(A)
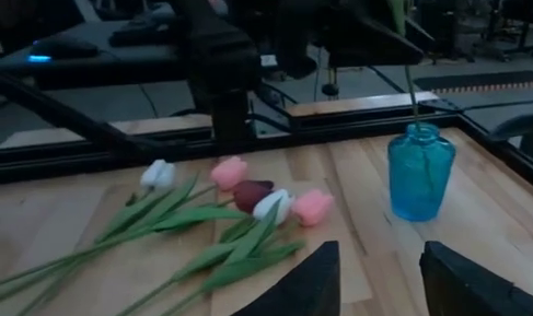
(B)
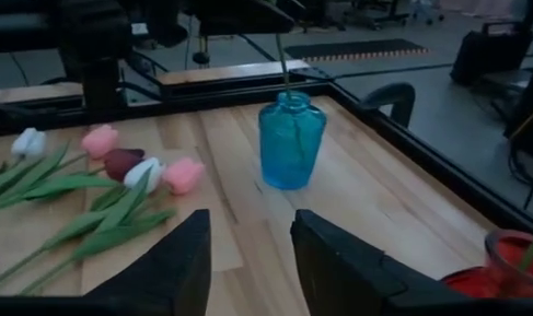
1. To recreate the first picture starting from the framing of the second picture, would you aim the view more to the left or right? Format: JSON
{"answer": "left"}
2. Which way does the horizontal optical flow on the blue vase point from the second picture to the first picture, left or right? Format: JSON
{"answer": "right"}
